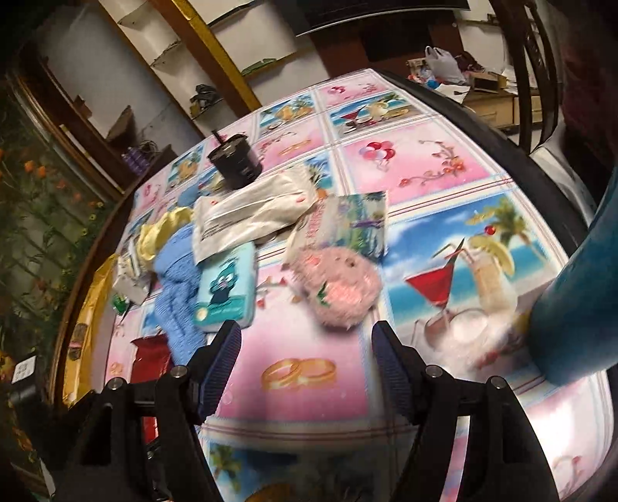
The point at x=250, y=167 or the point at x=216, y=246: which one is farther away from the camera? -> point at x=250, y=167
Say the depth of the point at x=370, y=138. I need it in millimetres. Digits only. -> 254
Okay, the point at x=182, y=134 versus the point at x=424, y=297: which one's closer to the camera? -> point at x=424, y=297
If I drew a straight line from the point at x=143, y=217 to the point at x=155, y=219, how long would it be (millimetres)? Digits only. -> 112
